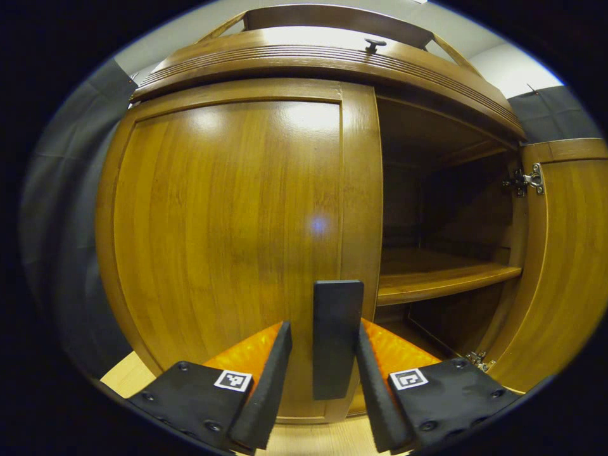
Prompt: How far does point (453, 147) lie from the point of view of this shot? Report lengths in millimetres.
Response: 254 millimetres

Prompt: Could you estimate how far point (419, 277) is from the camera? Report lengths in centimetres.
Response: 21.1 centimetres

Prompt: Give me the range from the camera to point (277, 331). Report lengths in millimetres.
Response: 124 millimetres

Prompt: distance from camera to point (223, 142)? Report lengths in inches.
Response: 5.4 inches

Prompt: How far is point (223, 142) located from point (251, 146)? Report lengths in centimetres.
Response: 2.4 centimetres

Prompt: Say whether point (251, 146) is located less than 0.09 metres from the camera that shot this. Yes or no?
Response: no

